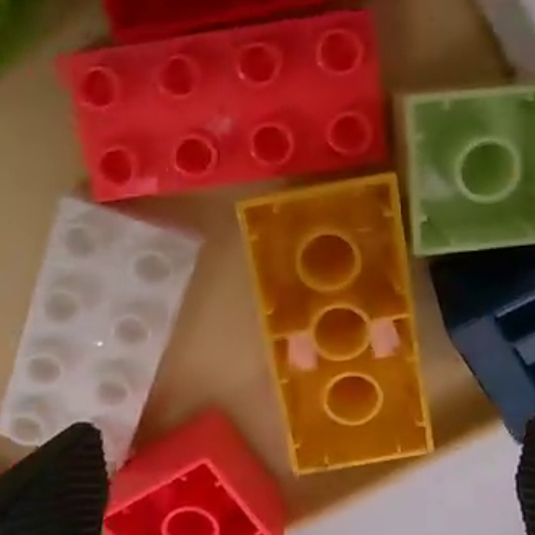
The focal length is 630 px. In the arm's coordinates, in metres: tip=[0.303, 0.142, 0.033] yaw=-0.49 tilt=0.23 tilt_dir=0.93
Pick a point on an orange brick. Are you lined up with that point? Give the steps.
Orange brick: at (341, 332)
Going straight down, the gripper lands at: (307, 344)
Error right in the image ≈ 0.007 m
Error up in the image ≈ 0.002 m
Image right, in the arm's axes = (cos(yaw), sin(yaw)) = (cos(-0.49), sin(-0.49)) = (0.882, -0.471)
Image up, in the arm's axes = (-sin(yaw), cos(yaw)) = (0.471, 0.882)
Move = error right · image right + error up · image up = 0.007 · (0.882, -0.471) + 0.002 · (0.471, 0.882) = (0.007, -0.002) m
Goal = tip + move = (0.303, 0.142) + (0.007, -0.002) = (0.310, 0.140) m
Length of the move = √(0.007² + (-0.002)²) = 0.007 m
Lined up (within 0.02 m)? 0.007 < 0.02, so yes
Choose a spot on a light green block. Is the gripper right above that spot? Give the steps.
Light green block: at (487, 172)
Going straight down, the gripper lands at: (307, 344)
Error right in the image ≈ 0.036 m
Error up in the image ≈ 0.036 m
Image right, in the arm's axes = (cos(yaw), sin(yaw)) = (cos(-0.49), sin(-0.49)) = (0.882, -0.471)
Image up, in the arm's axes = (-sin(yaw), cos(yaw)) = (0.471, 0.882)
Move = error right · image right + error up · image up = 0.036 · (0.882, -0.471) + 0.036 · (0.471, 0.882) = (0.049, 0.015) m
Goal = tip + move = (0.303, 0.142) + (0.049, 0.015) = (0.352, 0.157) m
Length of the move = √(0.049² + 0.015²) = 0.051 m
Lined up (within 0.02 m)? 0.051 ≥ 0.02, so no
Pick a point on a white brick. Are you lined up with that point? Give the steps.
White brick: at (96, 325)
Going straight down, the gripper lands at: (307, 344)
Error right in the image ≈ -0.048 m
Error up in the image ≈ 0.001 m
Image right, in the arm's axes = (cos(yaw), sin(yaw)) = (cos(-0.49), sin(-0.49)) = (0.882, -0.471)
Image up, in the arm's axes = (-sin(yaw), cos(yaw)) = (0.471, 0.882)
Move = error right · image right + error up · image up = -0.048 · (0.882, -0.471) + 0.001 · (0.471, 0.882) = (-0.042, 0.023) m
Goal = tip + move = (0.303, 0.142) + (-0.042, 0.023) = (0.261, 0.165) m
Length of the move = √((-0.042)² + 0.023²) = 0.048 m
Lined up (within 0.02 m)? 0.048 ≥ 0.02, so no
